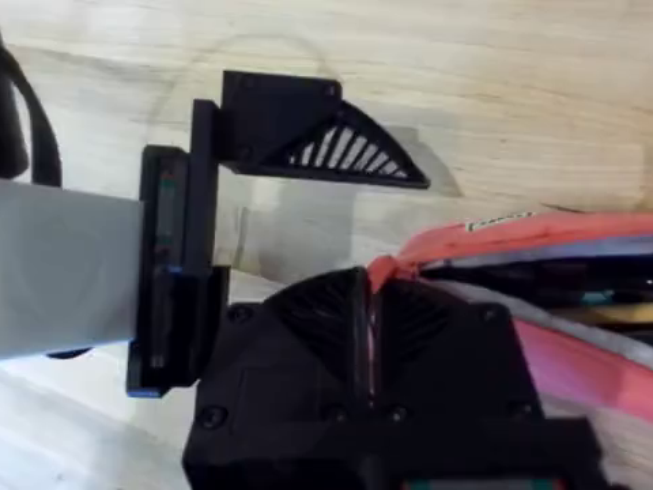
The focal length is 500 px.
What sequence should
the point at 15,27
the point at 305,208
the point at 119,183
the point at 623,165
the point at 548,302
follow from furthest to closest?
the point at 15,27, the point at 119,183, the point at 305,208, the point at 623,165, the point at 548,302

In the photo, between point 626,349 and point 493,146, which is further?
point 493,146

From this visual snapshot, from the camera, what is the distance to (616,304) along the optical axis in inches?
9.61

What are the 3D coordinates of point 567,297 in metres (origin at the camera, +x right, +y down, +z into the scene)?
(0.122, 0.026, 0.243)

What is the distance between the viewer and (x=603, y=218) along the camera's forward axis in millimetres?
208

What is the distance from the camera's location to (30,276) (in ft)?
0.53

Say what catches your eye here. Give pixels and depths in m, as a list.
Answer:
- bag [641, 374]: 0.209 m

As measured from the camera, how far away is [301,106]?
0.713 feet

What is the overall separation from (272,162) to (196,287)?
6.4cm

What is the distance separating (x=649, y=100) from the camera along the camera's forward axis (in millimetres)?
273

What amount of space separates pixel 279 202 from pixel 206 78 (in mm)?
116

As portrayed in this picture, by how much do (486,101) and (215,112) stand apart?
0.591 ft

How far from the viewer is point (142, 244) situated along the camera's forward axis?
201mm

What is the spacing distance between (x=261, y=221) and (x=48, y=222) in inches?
7.85

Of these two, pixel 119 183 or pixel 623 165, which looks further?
pixel 119 183

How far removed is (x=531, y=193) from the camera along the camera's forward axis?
0.29 m

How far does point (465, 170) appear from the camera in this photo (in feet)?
1.01

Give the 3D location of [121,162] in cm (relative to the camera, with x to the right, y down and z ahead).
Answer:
(-16.3, -6.6, 41.0)
